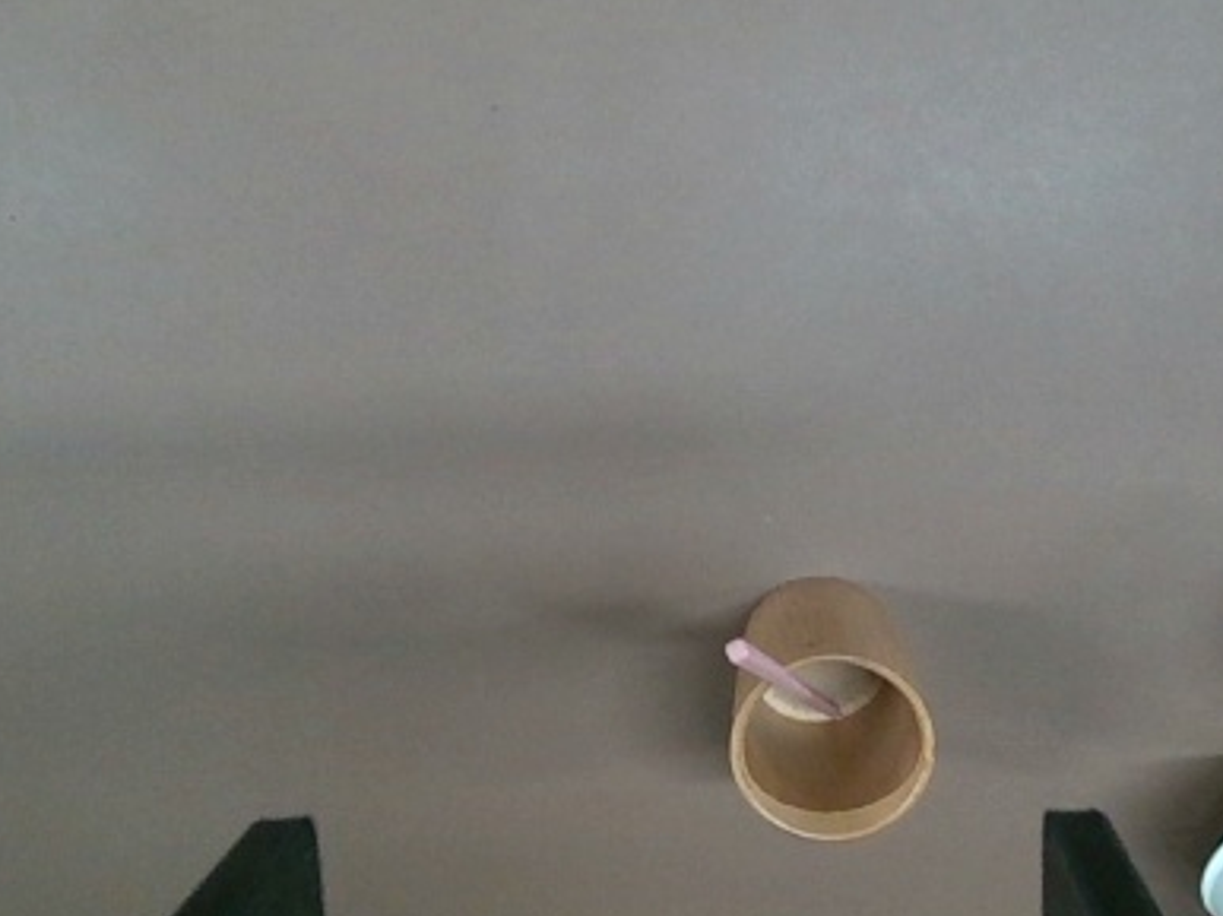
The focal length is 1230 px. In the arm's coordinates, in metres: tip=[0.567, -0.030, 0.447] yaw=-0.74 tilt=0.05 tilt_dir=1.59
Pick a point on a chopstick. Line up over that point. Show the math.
Chopstick: at (787, 679)
Going straight down, the gripper lands at: (765, 427)
Error right in the picture ~ 0.011 m
Error up in the picture ~ -0.082 m
Picture right, in the arm's axes = (cos(yaw), sin(yaw)) = (cos(-0.74), sin(-0.74)) = (0.738, -0.674)
Picture up, in the arm's axes = (-sin(yaw), cos(yaw)) = (0.674, 0.738)
Move = error right * picture right + error up * picture up = 0.011 * (0.738, -0.674) + (-0.082) * (0.674, 0.738) = (-0.047, -0.068) m
Goal = tip + move = (0.567, -0.030) + (-0.047, -0.068) = (0.520, -0.098) m
Length of the move = sqrt((-0.047)**2 + (-0.068)**2) = 0.083 m
Lined up already (within 0.02 m)? 0.083 >= 0.02, so no
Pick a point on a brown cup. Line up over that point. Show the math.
Brown cup: at (831, 733)
Going straight down, the gripper lands at: (765, 427)
Error right in the picture ~ 0.032 m
Error up in the picture ~ -0.144 m
Picture right, in the arm's axes = (cos(yaw), sin(yaw)) = (cos(-0.74), sin(-0.74)) = (0.738, -0.674)
Picture up, in the arm's axes = (-sin(yaw), cos(yaw)) = (0.674, 0.738)
Move = error right * picture right + error up * picture up = 0.032 * (0.738, -0.674) + (-0.144) * (0.674, 0.738) = (-0.073, -0.128) m
Goal = tip + move = (0.567, -0.030) + (-0.073, -0.128) = (0.494, -0.158) m
Length of the move = sqrt((-0.073)**2 + (-0.128)**2) = 0.147 m
Lined up already (within 0.02 m)? 0.147 >= 0.02, so no
